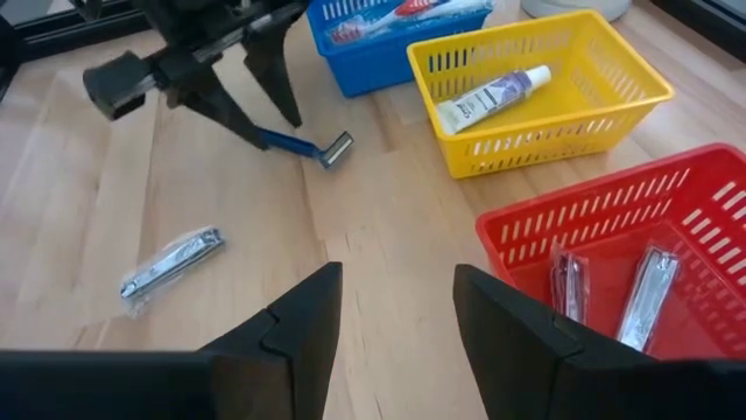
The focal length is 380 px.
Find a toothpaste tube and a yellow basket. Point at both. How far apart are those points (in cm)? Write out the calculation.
Toothpaste tube: pixel (490, 96), depth ≈ 31.4 cm
Yellow basket: pixel (548, 99), depth ≈ 32.3 cm
Gap in the image plane ≈ 5.3 cm
Depth gap = 32.3 − 31.4 = 0.9 cm
Straight-line distance = √(gap in the image plane² + depth gap²) = √(5.3² + 0.9²) = 5.4 cm
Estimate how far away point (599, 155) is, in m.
0.285
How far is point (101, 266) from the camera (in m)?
0.288
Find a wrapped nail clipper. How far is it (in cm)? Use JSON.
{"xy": [173, 263], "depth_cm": 26.9}
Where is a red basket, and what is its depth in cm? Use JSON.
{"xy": [653, 222], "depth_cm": 24.2}
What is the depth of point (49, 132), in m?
0.397
